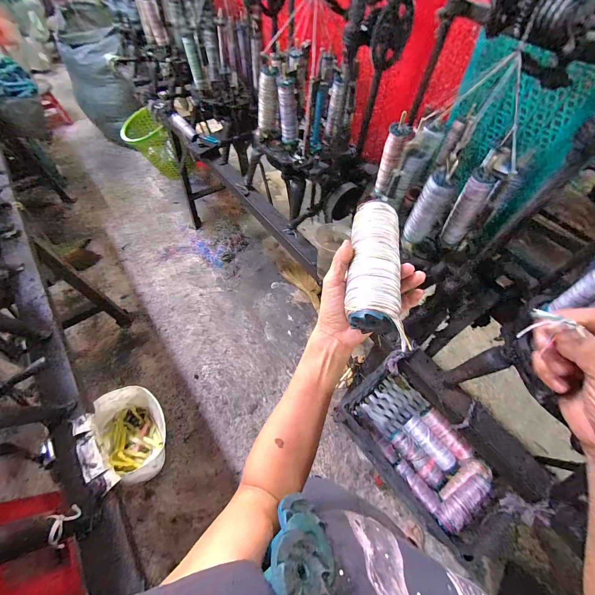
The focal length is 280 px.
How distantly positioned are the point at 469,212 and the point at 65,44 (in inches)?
97.56

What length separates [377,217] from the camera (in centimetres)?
32.4

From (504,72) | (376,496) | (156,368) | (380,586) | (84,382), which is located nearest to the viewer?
(380,586)

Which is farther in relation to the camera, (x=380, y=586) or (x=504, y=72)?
(x=504, y=72)

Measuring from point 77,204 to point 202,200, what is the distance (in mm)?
810

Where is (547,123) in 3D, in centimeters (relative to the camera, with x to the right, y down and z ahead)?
(52.8, -36.7, 59.5)

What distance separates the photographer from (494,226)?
0.578 m

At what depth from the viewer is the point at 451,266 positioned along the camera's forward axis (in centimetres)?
59.0

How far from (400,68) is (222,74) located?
0.616 meters

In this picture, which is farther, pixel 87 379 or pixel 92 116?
pixel 92 116

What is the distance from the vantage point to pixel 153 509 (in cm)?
100.9

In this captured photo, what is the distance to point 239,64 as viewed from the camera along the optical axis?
0.975 meters

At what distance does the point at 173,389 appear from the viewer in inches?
50.69

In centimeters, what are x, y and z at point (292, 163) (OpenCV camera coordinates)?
(-1.4, -37.6, 79.0)

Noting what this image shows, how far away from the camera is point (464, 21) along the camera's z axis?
503 millimetres

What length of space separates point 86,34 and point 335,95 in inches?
78.08

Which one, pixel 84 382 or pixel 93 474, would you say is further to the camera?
pixel 84 382

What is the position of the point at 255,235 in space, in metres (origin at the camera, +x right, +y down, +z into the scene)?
(-0.269, -0.400, 1.811)

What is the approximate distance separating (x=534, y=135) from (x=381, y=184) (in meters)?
0.338

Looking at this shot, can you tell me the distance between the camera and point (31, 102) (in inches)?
57.00

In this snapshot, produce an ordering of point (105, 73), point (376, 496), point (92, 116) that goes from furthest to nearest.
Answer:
point (92, 116) → point (105, 73) → point (376, 496)

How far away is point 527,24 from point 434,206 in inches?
10.39

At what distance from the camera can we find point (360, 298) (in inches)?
11.34
